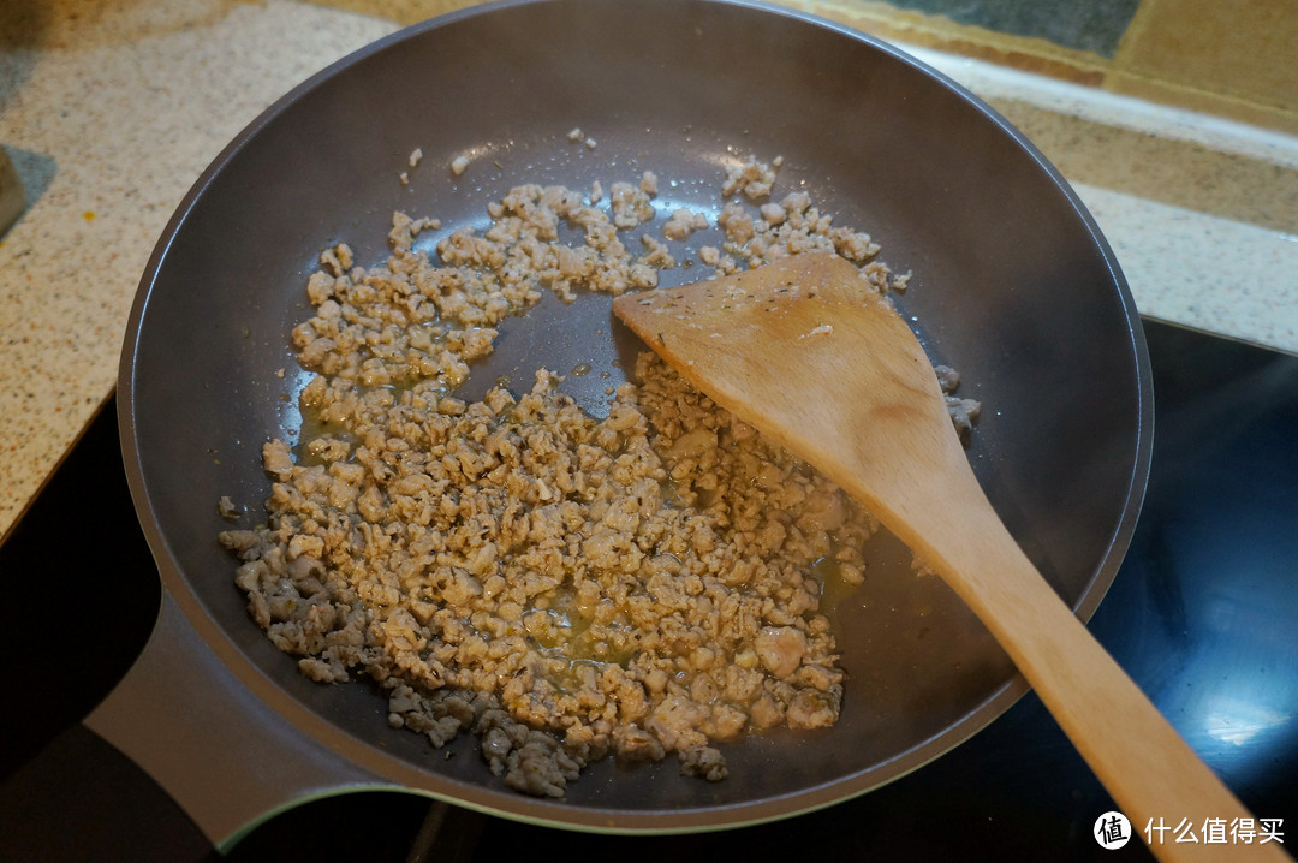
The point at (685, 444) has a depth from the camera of 39.1 centimeters.
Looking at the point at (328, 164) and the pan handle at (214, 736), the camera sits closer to the pan handle at (214, 736).
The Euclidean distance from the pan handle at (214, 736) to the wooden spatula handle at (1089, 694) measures 21.8 centimeters.
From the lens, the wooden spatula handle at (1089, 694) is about 28.2 centimeters away.
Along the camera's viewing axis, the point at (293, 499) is 36.7 centimeters out.
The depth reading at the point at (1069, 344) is 38.3 centimeters.
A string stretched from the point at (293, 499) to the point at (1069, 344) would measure 26.9 centimeters.
